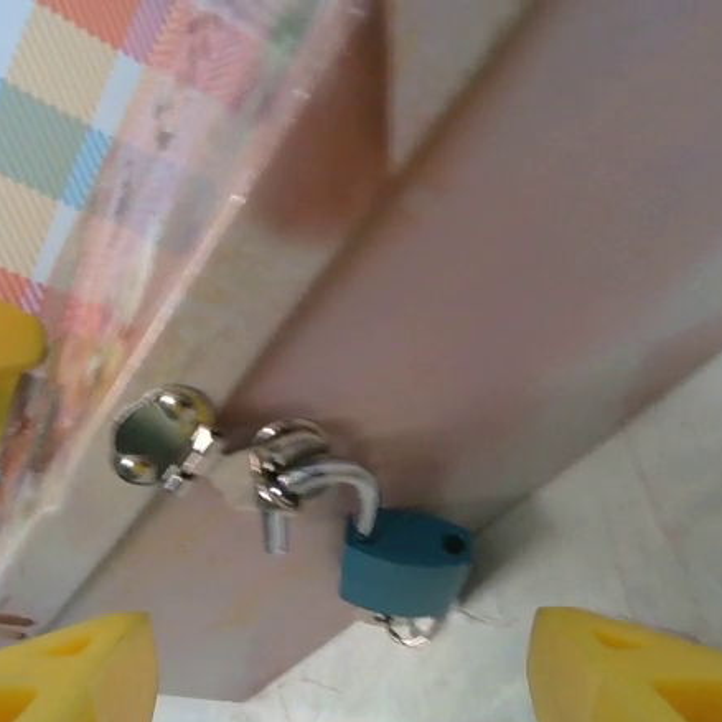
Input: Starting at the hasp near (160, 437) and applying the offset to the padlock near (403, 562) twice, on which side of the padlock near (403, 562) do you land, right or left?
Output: right
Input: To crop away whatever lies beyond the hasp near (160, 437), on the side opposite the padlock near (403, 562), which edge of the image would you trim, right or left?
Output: left
